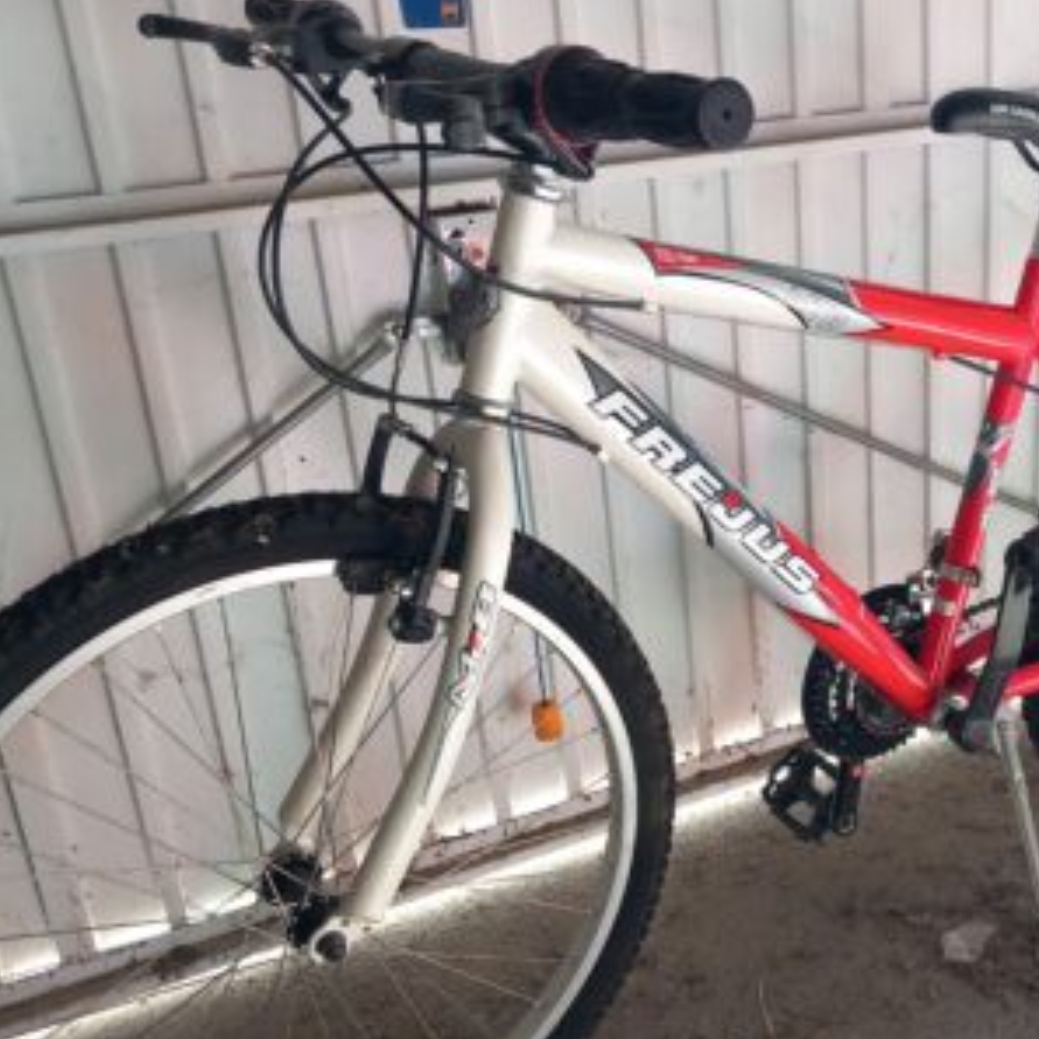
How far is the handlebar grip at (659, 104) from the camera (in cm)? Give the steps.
Opposite edges: (538, 85), (752, 128)
Physical size ~ 11.1 cm
Size in the image = sqrt((752 - 538)**2 + (128 - 85)**2) = 218 px
Focal length ~ 1400 px
Depth = focal length * physical size / size in the image = 1400 * 11.1 / 218 = 71.3 cm
